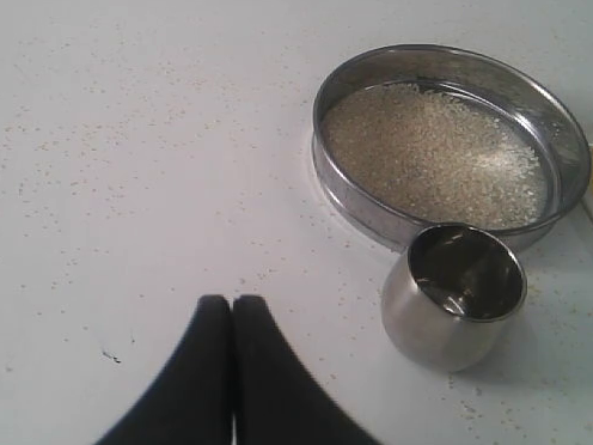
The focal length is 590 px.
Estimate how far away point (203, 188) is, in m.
0.469
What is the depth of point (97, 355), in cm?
37.5
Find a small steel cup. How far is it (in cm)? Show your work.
Pixel: (456, 286)
Edge pixels: (408, 355), (493, 236)
Apparent span = √((493 − 408)² + (355 − 236)²) = 146 px
Actual span ≈ 8.9 cm
Distance = focal length × actual span ÷ apparent span = 590 × 8.9 ÷ 146 = 36.0 cm
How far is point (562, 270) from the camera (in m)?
0.425
